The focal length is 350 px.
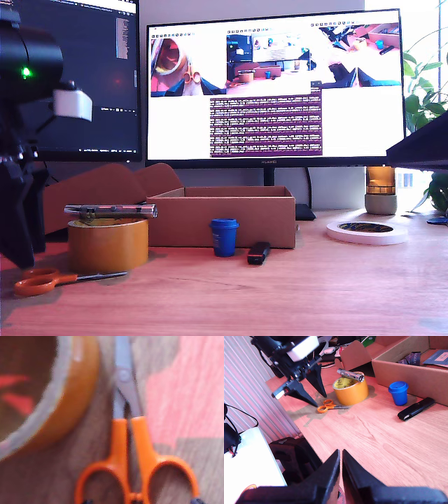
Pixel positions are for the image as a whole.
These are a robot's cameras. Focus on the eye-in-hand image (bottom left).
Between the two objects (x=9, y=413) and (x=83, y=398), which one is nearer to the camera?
(x=83, y=398)

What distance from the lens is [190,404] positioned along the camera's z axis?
0.501 ft

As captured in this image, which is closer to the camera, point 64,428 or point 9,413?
point 64,428

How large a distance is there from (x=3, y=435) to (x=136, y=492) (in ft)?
0.217

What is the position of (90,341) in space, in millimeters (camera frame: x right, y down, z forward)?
(-8, -30, 139)

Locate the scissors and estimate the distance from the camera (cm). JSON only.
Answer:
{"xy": [136, 453], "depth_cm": 15.5}

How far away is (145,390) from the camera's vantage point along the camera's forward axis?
15.5 cm

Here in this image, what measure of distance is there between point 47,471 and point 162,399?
6.2 centimetres

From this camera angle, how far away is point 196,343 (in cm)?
15.2

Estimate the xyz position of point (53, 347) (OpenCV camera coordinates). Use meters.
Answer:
(-0.026, -0.032, 0.161)

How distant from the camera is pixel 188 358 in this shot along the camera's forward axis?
0.153 metres

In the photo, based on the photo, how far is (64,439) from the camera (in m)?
0.161

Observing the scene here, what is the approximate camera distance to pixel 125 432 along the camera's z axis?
0.499ft

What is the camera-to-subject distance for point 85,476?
0.507 feet

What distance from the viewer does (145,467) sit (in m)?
0.149

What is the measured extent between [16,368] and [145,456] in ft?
0.233

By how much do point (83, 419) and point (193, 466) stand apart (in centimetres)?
5.3
